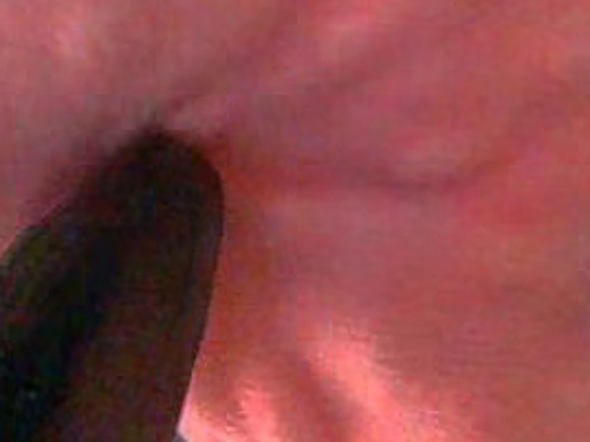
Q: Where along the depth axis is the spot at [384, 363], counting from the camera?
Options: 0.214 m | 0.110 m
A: 0.110 m
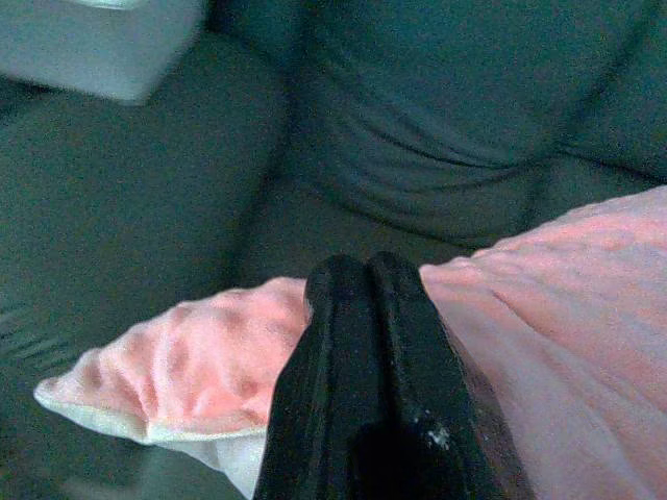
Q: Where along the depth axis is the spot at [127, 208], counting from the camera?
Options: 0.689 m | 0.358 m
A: 0.358 m
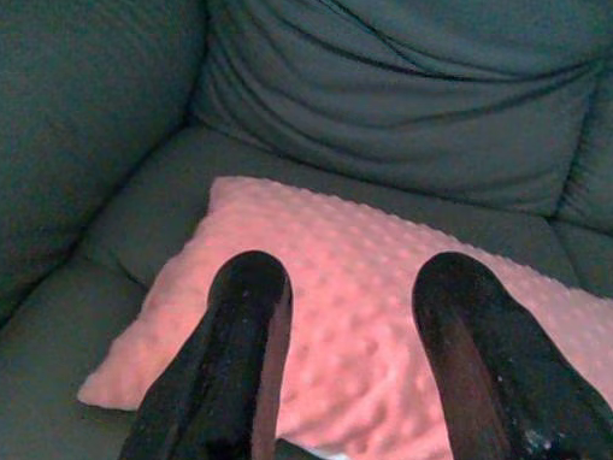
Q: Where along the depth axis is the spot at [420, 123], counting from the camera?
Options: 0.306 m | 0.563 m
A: 0.563 m
